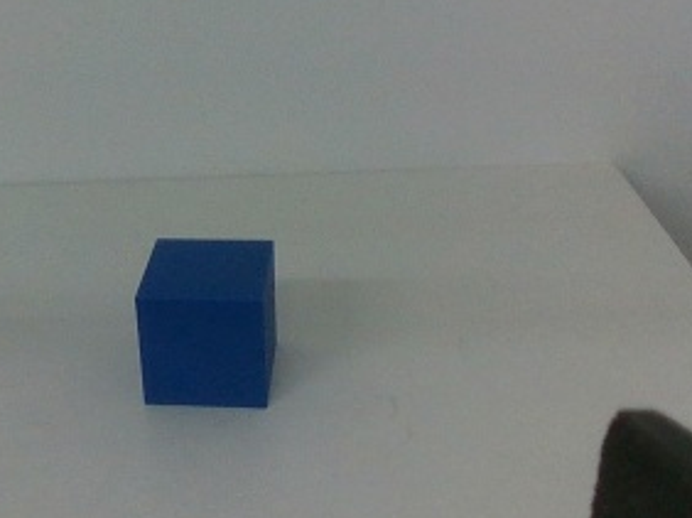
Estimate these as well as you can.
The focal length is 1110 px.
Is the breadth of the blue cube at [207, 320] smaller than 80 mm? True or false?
True.
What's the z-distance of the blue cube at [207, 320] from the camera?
42.4 cm.
